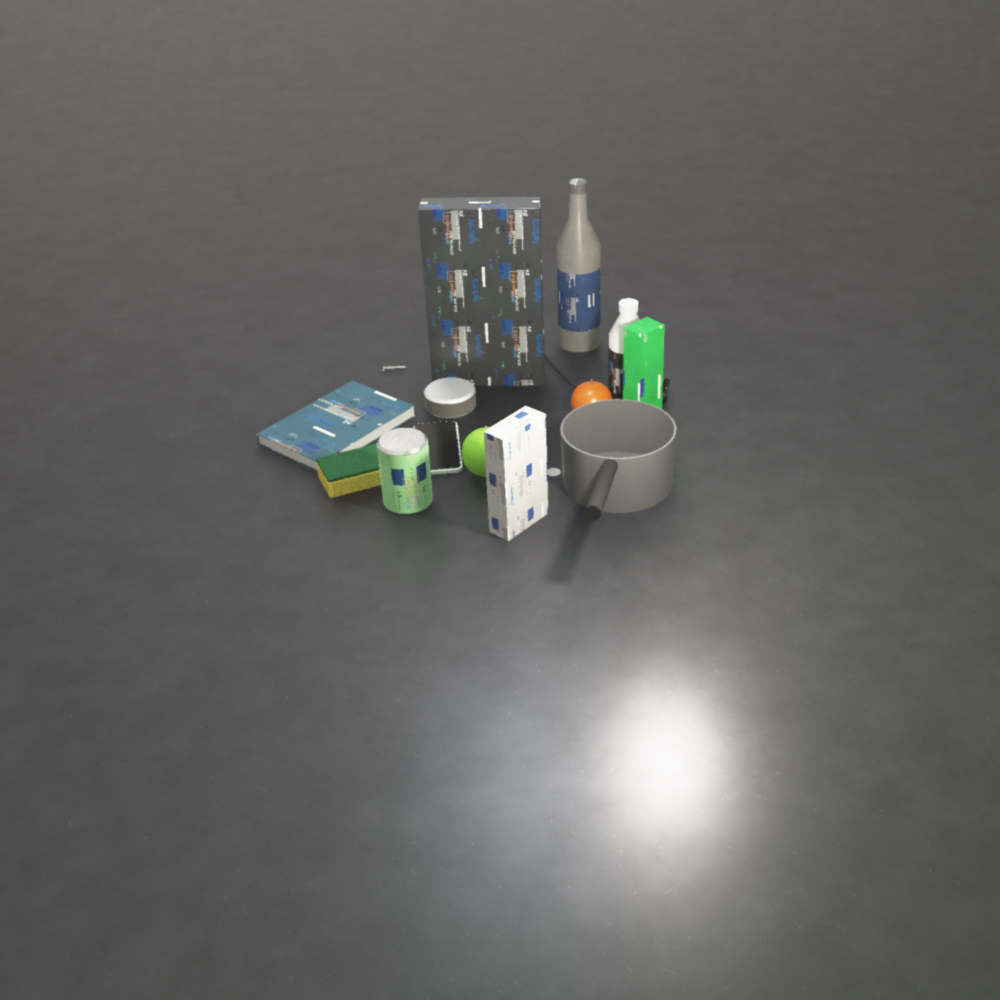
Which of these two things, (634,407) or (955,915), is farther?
(634,407)

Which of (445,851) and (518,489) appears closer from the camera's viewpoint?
(445,851)

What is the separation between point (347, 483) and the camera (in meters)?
1.942

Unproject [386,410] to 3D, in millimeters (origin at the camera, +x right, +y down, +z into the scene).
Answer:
(-187, -147, 2120)

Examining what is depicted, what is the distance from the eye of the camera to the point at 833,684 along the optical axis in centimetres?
156.3

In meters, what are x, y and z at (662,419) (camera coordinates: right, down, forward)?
(0.244, -0.121, 1.937)

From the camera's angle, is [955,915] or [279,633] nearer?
[955,915]

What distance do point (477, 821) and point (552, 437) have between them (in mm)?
802

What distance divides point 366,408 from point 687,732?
0.871 metres

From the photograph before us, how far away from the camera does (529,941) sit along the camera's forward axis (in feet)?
4.194

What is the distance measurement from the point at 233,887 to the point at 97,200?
6.962 feet

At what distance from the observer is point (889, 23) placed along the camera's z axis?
3.999 metres

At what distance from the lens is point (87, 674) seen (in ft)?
5.376

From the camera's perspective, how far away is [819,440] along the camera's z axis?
2.021 meters

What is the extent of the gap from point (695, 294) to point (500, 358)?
0.499 meters

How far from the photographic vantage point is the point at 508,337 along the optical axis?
2.157 m

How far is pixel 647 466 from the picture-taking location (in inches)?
72.59

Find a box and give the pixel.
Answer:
(484,289)
